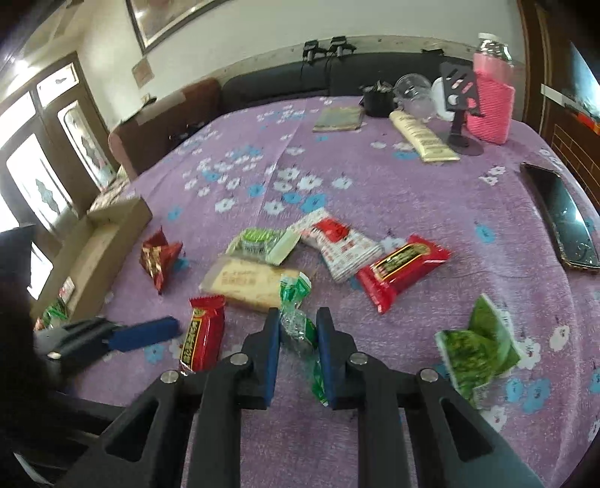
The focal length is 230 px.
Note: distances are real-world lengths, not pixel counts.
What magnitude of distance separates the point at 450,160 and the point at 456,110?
0.091 metres

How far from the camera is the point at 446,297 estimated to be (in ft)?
0.426

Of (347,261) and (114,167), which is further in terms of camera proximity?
(114,167)

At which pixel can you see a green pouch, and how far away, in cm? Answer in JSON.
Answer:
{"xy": [476, 349], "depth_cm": 7.8}

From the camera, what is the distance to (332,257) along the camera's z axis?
0.155 m

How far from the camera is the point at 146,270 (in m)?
0.201

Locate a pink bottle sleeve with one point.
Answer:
(489,109)

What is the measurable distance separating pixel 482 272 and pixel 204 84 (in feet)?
6.456

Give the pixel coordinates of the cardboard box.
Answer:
(109,240)

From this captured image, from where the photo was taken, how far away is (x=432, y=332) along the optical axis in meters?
0.118

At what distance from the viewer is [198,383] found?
6.9 centimetres

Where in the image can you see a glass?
[412,94]

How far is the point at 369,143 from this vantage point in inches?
11.12

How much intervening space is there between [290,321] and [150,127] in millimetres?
1519

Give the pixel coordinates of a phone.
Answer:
[562,217]

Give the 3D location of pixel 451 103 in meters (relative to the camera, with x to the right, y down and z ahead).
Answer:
(0.209, -0.205, 0.212)

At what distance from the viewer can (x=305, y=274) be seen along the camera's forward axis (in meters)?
0.171

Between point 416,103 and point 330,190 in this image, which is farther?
point 416,103

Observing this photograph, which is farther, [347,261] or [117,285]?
[117,285]

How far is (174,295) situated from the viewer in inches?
7.34

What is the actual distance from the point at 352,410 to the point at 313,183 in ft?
0.704

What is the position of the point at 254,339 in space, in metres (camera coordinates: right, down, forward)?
(-0.019, 0.036, 0.092)

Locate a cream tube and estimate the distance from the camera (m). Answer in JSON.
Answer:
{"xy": [422, 141], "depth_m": 0.238}
